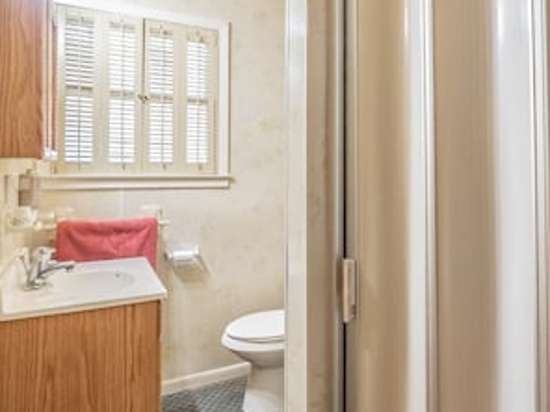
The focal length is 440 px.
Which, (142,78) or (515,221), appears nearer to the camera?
(515,221)

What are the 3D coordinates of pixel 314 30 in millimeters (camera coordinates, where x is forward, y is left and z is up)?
(996, -97, 414)

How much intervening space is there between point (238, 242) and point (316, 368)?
1710mm

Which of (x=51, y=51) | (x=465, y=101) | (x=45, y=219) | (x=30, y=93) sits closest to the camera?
(x=465, y=101)

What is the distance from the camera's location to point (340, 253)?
105cm

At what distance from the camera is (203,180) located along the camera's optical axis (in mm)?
2611

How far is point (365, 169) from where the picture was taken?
1014 millimetres

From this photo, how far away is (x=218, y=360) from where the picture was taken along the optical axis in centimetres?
271

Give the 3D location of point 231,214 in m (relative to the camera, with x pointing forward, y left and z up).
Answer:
(2.71, 0.25, -0.03)

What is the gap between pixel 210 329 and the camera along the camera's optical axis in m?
2.68

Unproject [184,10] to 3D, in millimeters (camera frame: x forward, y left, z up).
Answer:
(2469, 501, 1126)

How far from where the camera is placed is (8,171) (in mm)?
1715

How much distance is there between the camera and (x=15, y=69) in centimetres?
137

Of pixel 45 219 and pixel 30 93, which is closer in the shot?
pixel 30 93

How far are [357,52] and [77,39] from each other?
1810 mm

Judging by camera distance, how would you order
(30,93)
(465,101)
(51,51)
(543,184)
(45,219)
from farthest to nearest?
1. (45,219)
2. (51,51)
3. (30,93)
4. (465,101)
5. (543,184)

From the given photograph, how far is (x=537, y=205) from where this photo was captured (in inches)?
24.6

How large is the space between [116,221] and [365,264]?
1.64 metres

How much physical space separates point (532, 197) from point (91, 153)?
218 centimetres

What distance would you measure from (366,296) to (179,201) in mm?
1723

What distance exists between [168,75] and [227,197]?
78 cm

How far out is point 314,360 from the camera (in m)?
1.06

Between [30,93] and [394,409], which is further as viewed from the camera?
[30,93]
